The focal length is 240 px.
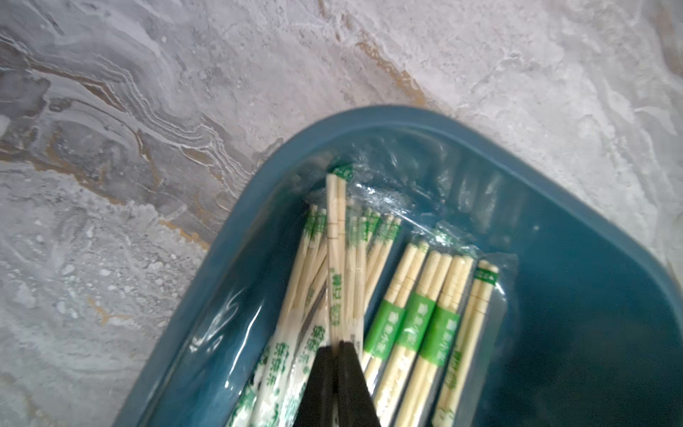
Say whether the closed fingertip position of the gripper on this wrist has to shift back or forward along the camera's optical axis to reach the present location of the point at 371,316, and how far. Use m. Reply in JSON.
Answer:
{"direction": "forward", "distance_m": 0.029}

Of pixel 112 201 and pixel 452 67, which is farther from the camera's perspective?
pixel 452 67

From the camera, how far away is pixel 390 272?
127mm

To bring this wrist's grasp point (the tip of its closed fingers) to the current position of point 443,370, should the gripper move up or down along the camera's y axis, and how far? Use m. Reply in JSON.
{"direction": "down", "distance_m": 0.024}

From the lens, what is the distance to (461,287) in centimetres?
12.7

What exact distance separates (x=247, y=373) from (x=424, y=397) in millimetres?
91

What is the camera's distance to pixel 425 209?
13.0 centimetres

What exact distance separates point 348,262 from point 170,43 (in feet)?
0.44

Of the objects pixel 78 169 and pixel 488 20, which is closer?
pixel 78 169

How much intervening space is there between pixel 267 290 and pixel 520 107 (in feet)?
0.58

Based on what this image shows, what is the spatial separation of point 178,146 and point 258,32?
0.07 meters

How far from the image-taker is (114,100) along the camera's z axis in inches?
4.52

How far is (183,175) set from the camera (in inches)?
4.67

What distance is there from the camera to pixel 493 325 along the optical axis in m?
0.13

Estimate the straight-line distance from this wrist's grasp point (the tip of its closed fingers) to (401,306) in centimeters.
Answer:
4.5

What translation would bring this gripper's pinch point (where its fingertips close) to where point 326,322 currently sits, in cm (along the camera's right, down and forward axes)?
(-0.5, -0.3, 2.1)

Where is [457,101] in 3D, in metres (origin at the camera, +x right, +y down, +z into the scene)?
(0.071, -0.063, 0.139)

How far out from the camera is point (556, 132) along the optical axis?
147 millimetres

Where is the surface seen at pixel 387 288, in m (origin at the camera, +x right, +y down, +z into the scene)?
(0.028, 0.034, 0.127)

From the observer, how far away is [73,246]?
0.367ft

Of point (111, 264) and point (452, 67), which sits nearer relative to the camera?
point (111, 264)

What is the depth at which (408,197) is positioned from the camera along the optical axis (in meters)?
0.13

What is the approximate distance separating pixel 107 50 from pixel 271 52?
0.08 meters

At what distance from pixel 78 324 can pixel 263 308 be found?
0.279 feet

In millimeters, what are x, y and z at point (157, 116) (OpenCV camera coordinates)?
(-87, -47, 117)
